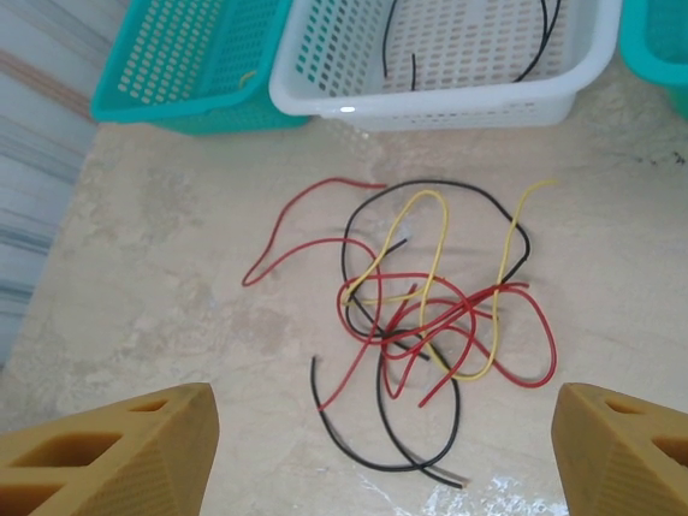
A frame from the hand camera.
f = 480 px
my fingertips and the white basket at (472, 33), less than 30 centimetres apart? Answer yes or no.
Answer:
no
